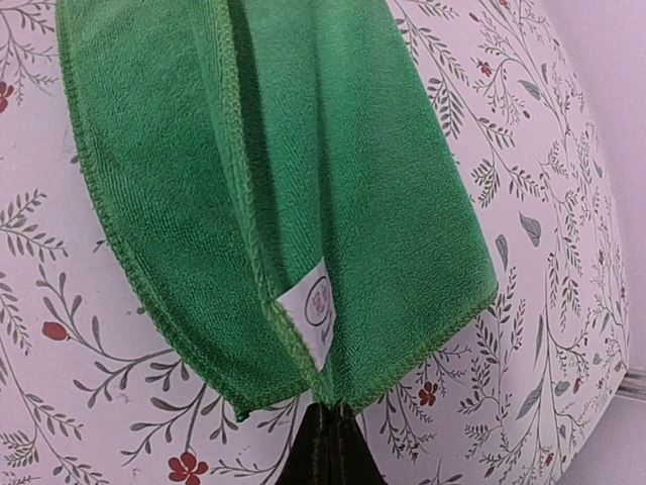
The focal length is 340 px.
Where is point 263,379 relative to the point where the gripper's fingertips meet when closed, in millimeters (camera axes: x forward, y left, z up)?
(33, 25, -2)

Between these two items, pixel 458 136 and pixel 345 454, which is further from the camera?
pixel 458 136

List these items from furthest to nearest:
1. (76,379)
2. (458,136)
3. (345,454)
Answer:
(458,136)
(76,379)
(345,454)

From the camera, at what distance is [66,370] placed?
101 mm

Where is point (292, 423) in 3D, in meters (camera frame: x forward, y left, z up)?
(0.137, 0.014, -0.081)

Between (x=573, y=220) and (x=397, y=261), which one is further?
(x=573, y=220)

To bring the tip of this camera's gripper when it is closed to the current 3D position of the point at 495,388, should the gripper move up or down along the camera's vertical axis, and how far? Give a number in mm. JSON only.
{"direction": "down", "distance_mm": 43}

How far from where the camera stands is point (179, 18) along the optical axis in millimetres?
120

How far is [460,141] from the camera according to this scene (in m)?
0.18

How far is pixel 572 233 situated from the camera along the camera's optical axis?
23.7cm

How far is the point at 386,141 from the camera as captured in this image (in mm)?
148

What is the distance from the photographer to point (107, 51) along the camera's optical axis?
4.28 inches

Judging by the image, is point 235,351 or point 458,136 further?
point 458,136

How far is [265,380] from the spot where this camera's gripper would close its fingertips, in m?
0.04

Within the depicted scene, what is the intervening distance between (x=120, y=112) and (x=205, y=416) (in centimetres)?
12.6

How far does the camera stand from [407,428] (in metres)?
0.16

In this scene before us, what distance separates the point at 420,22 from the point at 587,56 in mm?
260

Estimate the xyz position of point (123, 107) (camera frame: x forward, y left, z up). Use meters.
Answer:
(0.112, 0.079, 0.052)

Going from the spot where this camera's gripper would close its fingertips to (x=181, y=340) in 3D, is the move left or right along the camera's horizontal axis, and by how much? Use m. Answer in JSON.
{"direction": "left", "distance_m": 0.054}

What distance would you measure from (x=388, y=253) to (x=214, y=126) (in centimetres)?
8.6

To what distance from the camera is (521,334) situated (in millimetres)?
201

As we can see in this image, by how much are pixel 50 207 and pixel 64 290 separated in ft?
0.11

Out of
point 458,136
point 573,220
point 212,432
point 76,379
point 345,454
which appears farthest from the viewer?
point 573,220

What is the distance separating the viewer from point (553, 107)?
240 mm

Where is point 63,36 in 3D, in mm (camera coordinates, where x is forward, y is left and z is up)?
(99, 111, 86)

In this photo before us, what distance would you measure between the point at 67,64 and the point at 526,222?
0.27 m

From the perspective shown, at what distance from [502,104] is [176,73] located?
0.673 feet
